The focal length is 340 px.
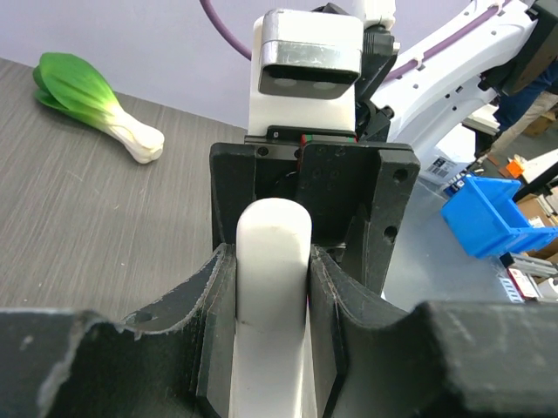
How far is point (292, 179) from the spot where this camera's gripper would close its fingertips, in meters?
0.058

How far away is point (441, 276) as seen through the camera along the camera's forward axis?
0.678 m

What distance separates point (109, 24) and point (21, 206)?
37.2 cm

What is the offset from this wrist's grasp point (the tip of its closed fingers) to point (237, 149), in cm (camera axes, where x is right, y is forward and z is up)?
(-1.7, 1.6, 4.8)

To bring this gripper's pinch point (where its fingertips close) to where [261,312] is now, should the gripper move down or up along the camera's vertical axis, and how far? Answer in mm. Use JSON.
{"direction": "down", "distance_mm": 21}

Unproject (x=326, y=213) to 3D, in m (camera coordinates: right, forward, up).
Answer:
(0.028, 0.204, -0.002)

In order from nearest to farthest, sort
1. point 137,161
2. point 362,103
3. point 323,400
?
point 323,400, point 362,103, point 137,161

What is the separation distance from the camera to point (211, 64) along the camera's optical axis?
675mm

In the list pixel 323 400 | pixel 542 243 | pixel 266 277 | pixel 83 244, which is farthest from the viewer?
pixel 542 243

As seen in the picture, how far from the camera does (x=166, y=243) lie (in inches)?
19.30

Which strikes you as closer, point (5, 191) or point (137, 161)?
point (5, 191)

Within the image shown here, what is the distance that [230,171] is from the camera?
0.166 metres

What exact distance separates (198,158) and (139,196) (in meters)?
0.142

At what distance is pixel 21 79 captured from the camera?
581 mm

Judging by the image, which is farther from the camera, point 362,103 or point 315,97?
point 362,103

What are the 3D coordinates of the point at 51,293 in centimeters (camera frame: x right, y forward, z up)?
(-26.3, 39.0, -9.5)

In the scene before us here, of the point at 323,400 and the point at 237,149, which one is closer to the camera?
the point at 323,400

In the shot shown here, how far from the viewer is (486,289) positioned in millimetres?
709

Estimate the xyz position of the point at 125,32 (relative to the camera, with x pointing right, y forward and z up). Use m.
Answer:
(-0.283, 0.621, 0.327)

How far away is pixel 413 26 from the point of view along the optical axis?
2.121 feet

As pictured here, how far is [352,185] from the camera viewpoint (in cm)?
19.3

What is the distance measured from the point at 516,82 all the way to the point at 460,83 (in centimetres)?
8.9

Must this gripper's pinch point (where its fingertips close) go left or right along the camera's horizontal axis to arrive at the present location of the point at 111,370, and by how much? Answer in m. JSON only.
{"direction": "left", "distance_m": 0.016}

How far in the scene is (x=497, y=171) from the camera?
318.0 centimetres

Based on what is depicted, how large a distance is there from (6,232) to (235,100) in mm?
483

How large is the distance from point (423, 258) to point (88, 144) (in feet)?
2.131

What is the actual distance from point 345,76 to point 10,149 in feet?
1.763
